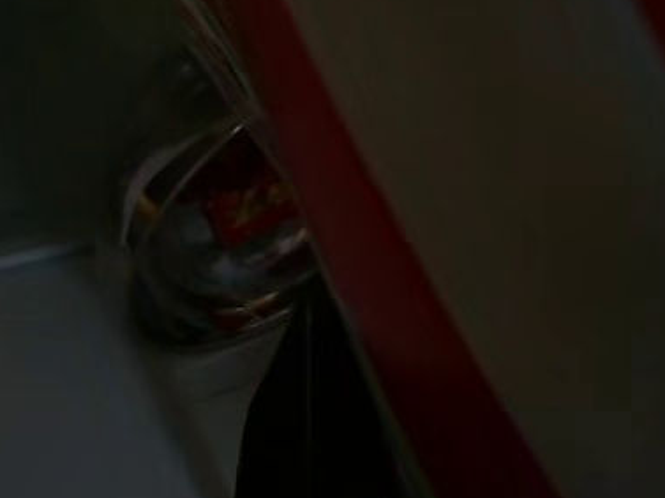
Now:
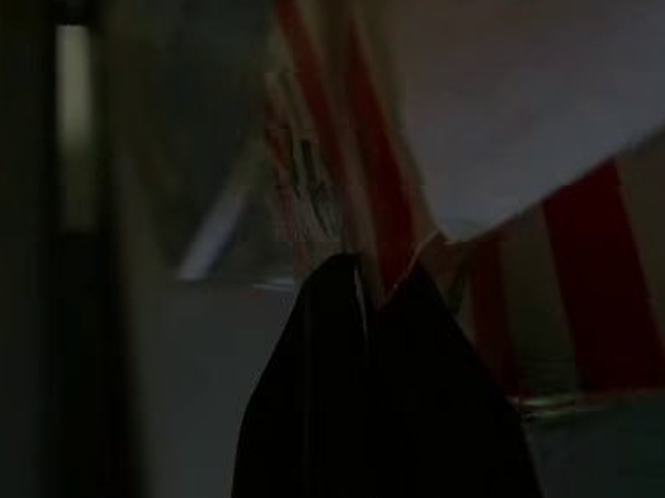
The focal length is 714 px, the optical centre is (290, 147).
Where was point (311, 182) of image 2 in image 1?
moved
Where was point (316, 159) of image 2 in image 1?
moved
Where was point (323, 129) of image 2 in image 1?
moved
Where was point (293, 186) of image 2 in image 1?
moved
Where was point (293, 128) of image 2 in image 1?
moved
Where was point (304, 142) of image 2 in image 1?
moved
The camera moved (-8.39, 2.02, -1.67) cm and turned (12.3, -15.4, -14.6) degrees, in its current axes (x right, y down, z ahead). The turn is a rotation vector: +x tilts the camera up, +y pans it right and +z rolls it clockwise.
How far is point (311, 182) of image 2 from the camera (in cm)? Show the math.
Match in image 1: it moved, so can't triangulate
Depth by eye ≈ 11.1 cm
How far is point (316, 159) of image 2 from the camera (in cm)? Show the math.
Match in image 1: it moved, so can't triangulate
Depth by eye ≈ 10.9 cm
